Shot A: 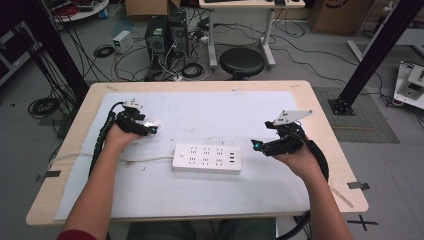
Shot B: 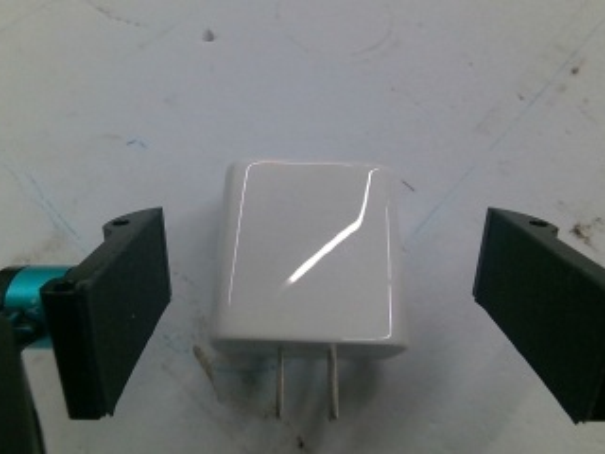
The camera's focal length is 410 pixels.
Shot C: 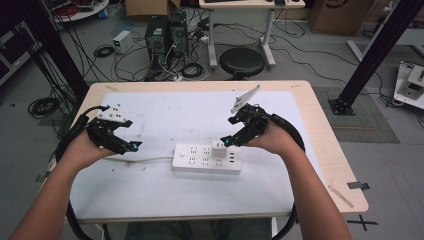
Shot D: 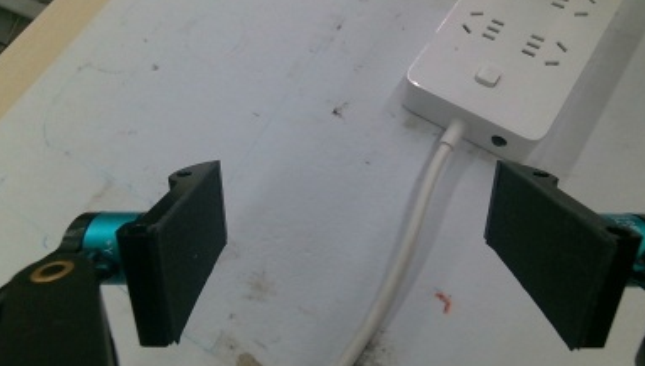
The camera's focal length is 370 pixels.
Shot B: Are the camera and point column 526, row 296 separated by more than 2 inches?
Yep.
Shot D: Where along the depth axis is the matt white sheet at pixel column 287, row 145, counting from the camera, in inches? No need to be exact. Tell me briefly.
The camera is 10 inches from the matt white sheet at pixel column 287, row 145.
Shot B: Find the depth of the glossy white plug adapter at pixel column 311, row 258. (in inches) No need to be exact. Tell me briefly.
It's roughly 4 inches from the lens.
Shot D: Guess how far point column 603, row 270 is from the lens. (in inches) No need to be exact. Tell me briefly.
It's about 3 inches away.
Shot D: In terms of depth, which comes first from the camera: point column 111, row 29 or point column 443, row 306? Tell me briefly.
I'd say point column 443, row 306.
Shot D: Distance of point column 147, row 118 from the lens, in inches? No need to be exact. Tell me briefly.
It's roughly 11 inches from the lens.
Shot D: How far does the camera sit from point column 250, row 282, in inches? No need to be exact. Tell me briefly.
Approximately 9 inches.
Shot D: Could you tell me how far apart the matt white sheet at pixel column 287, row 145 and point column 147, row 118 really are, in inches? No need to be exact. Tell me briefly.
It's about 4 inches.
